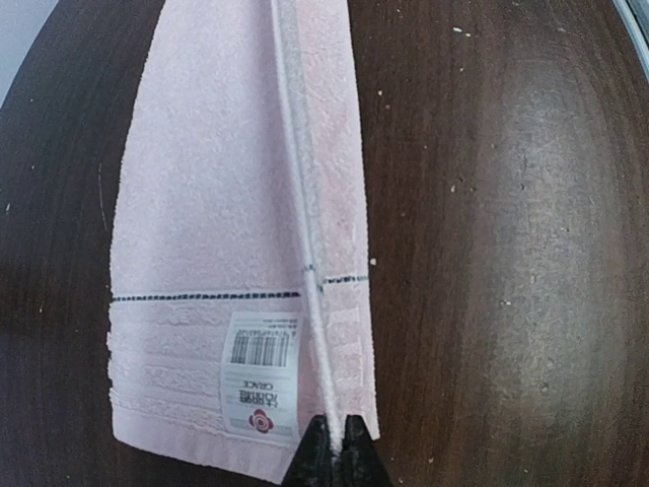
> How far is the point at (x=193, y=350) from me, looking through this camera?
around 0.156 m
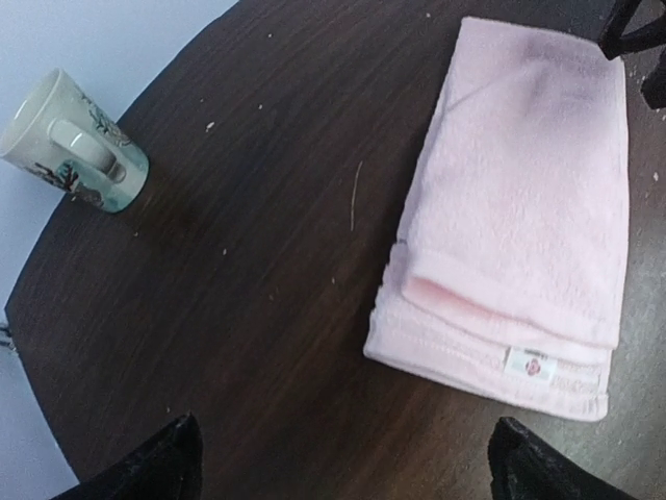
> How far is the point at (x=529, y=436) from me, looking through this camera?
around 0.074 m
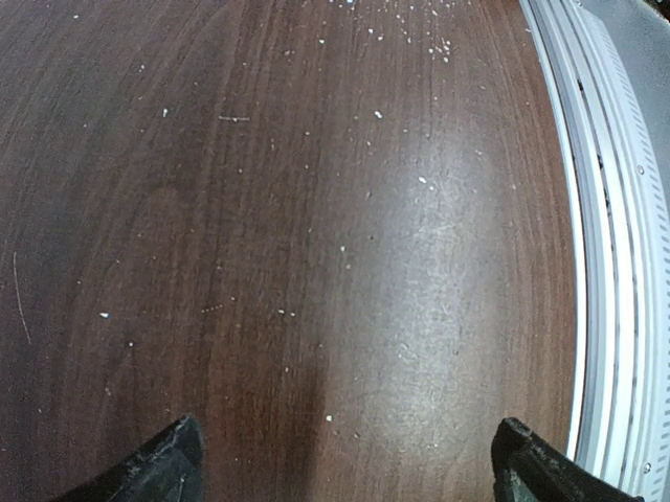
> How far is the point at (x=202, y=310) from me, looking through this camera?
around 0.163 m
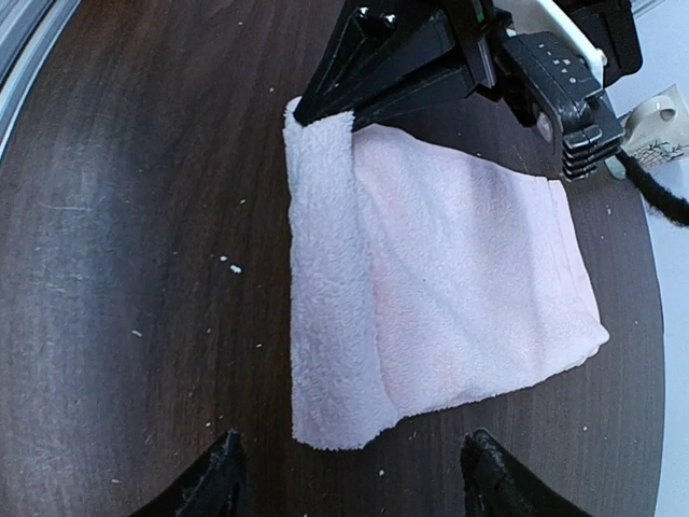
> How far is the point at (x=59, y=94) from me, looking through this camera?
around 0.130 m
